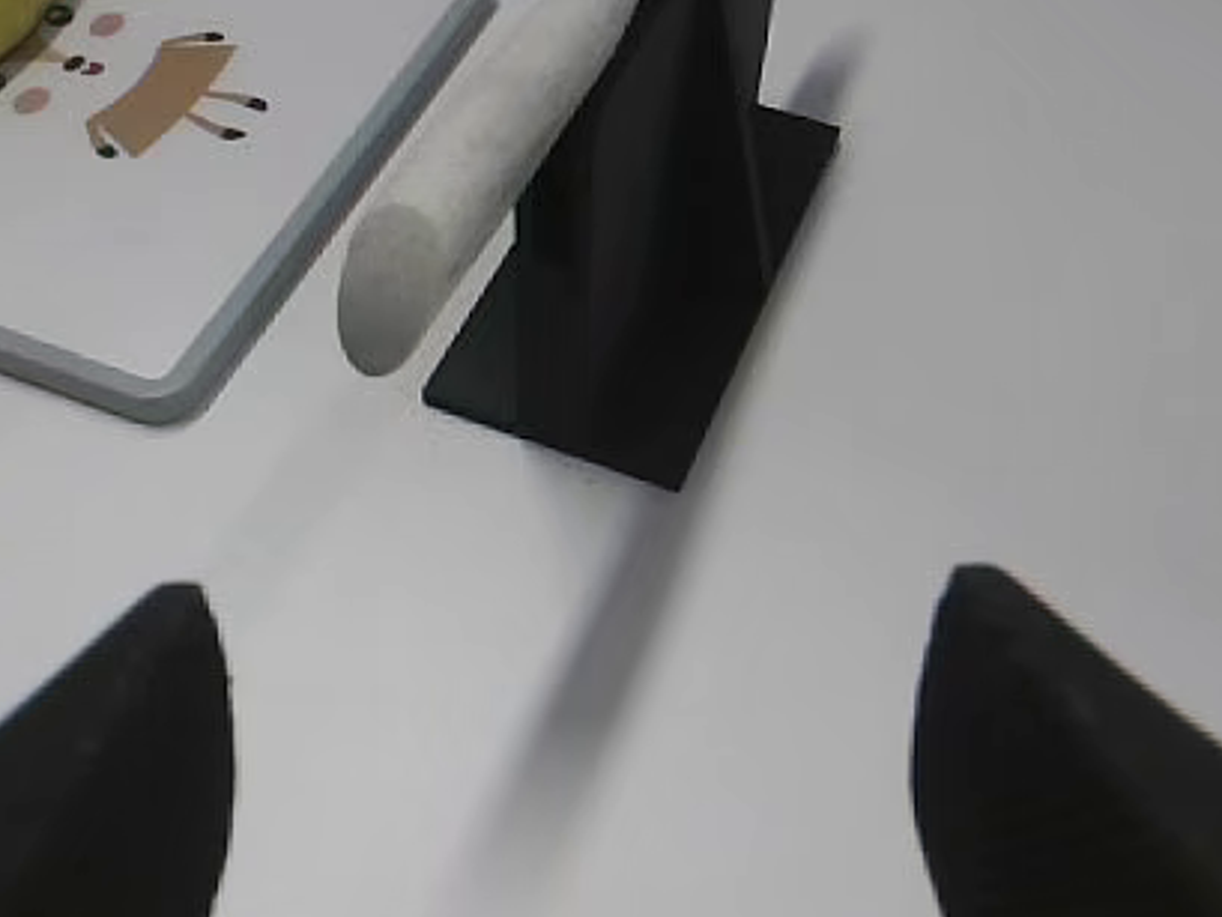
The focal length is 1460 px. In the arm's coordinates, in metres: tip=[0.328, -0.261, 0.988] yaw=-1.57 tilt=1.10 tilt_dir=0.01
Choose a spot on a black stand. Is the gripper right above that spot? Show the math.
Black stand: pixel (667, 177)
Going straight down, the gripper lands: below the picture
Offset right in the picture ≈ 0.024 m
Offset up in the picture ≈ 0.226 m
Picture right, in the arm's axes = (cos(yaw), sin(yaw)) = (cos(-1.57), sin(-1.57)) = (0.001, -1.000)
Picture up, in the arm's axes = (-sin(yaw), cos(yaw)) = (1.000, 0.001)
Move = offset right × picture right + offset up × picture up = 0.024 × (0.001, -1.000) + 0.226 × (1.000, 0.001) = (0.226, -0.024) m
New position = tip + move = (0.328, -0.261) + (0.226, -0.024) = (0.554, -0.285) m
Distance to move = √(0.226² + (-0.024)²) = 0.227 m
Lined up (within 0.02 m)? 0.227 ≥ 0.02, so no
